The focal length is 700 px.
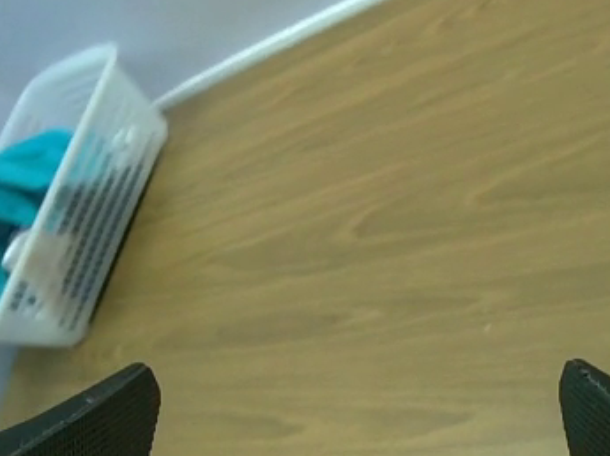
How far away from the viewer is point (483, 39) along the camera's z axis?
51.3 centimetres

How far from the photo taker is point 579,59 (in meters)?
0.437

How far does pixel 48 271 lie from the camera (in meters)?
0.715

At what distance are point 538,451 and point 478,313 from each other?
3.71 inches

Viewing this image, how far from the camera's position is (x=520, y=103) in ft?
1.502

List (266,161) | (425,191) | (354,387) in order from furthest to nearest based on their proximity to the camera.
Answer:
(266,161), (425,191), (354,387)

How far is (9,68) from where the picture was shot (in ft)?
3.132

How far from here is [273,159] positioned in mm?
649

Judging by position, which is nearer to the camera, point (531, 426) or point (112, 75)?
point (531, 426)

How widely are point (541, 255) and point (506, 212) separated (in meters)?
0.043

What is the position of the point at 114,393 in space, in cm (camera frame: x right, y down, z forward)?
(-3.4, 3.0, 12.7)

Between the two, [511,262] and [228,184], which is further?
[228,184]

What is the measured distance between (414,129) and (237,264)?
0.198 m

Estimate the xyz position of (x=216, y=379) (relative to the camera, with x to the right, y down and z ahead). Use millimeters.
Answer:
(-71, 122, 565)

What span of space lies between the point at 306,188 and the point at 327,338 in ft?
0.494

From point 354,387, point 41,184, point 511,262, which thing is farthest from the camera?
point 41,184

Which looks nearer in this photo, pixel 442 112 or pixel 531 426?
pixel 531 426

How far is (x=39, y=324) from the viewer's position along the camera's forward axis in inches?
28.15

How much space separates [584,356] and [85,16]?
68.0 centimetres

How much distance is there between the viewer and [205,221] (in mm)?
686

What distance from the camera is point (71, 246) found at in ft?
2.418

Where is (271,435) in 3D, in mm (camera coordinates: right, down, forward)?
(-24, 148, 489)

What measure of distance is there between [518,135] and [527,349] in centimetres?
14.9
